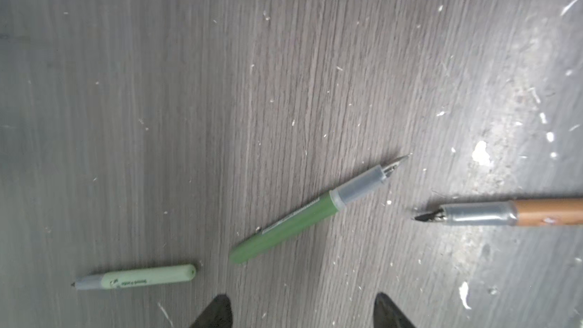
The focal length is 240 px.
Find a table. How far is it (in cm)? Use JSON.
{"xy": [135, 118], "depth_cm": 16.1}
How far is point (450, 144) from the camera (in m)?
0.121
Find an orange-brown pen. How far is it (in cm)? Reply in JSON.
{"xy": [539, 211], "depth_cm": 10.9}
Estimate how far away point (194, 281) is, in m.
0.178
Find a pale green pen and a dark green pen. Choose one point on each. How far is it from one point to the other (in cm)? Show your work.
Pale green pen: at (139, 277), depth ≈ 17.6 cm
Dark green pen: at (304, 215), depth ≈ 13.8 cm
Gap across the image ≈ 13.3 cm
Depth gap = 17.6 - 13.8 = 3.8 cm
Distance = √(gap across the image² + depth gap²) = √(13.3² + 3.8²) = 13.8 cm
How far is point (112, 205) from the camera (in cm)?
18.1
